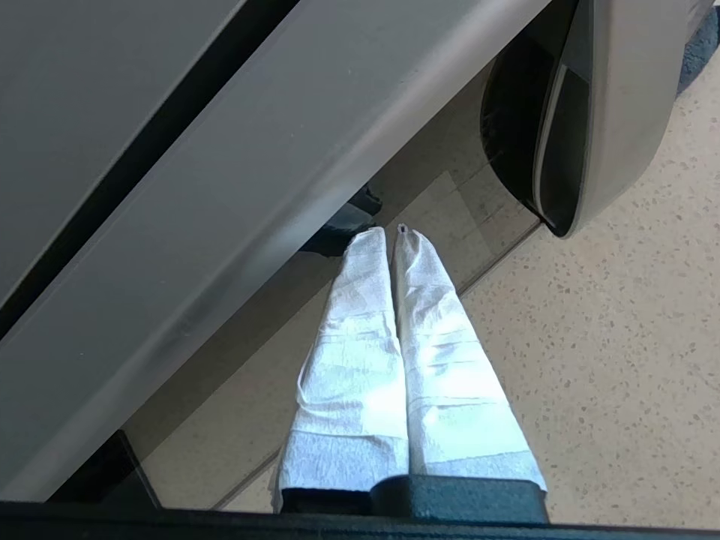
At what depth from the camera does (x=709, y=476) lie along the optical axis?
286mm

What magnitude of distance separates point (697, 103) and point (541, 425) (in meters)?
0.222

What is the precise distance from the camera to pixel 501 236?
33.6 cm

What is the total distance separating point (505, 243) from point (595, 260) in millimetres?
56

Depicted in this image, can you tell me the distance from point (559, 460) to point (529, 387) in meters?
0.048

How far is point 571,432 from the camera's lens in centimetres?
31.0

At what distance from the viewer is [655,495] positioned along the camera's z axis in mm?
293

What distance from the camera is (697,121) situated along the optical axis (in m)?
0.301

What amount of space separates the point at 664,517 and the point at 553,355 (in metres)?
0.111

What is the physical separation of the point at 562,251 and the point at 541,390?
0.091 m

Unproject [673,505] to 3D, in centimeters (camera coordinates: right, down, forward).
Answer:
(18.5, 14.0, 29.0)

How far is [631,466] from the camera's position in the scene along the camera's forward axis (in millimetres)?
298

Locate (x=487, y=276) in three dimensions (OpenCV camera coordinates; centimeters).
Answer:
(8.7, 0.4, 33.5)

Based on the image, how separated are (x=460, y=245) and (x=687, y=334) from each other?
0.478 feet

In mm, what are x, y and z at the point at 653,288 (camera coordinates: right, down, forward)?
(180, 11, 302)

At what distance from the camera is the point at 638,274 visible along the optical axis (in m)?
0.305

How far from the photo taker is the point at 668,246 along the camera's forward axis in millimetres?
301

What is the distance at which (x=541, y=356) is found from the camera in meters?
0.318
